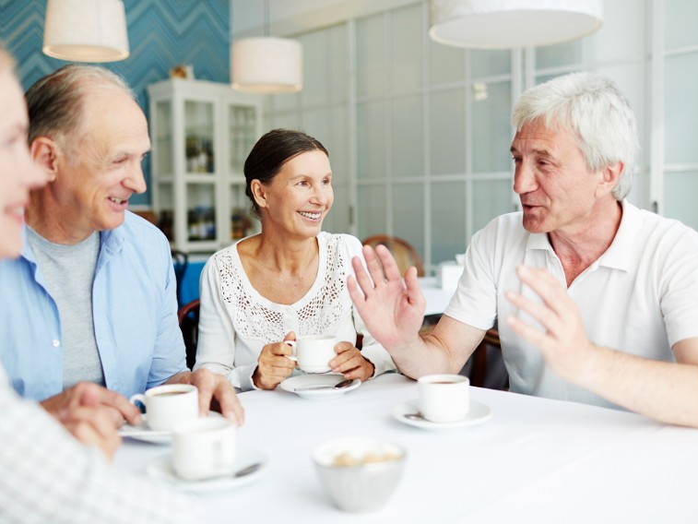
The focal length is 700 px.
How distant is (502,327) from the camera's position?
1.71m

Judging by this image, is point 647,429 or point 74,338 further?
point 74,338

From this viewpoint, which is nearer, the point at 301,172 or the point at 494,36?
the point at 301,172

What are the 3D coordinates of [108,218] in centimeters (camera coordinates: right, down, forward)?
(-47, -9, 136)

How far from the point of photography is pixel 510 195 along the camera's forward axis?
189 inches

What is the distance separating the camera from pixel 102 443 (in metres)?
0.86

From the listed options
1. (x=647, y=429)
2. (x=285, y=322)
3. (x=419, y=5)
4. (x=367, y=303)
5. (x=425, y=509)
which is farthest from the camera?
(x=419, y=5)

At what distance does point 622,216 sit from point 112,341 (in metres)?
1.13

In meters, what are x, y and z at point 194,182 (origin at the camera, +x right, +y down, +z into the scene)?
(-1.36, -0.70, 6.15)

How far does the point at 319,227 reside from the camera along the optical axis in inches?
80.8

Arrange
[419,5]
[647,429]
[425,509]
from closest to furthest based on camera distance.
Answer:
1. [425,509]
2. [647,429]
3. [419,5]

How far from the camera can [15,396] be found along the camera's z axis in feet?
2.07

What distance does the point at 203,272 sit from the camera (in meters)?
1.92

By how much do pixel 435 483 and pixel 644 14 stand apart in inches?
157

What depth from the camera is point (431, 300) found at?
2.91 metres

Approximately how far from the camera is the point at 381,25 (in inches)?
217

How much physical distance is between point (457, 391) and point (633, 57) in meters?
3.68

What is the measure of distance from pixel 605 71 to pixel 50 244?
377cm

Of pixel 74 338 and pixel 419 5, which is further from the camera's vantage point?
pixel 419 5

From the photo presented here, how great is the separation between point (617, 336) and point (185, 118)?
5.06m

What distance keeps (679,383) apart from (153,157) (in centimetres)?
579

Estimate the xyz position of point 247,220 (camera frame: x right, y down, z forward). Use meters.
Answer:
(-0.95, -0.38, 6.59)

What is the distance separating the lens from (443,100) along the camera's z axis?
5.19 metres
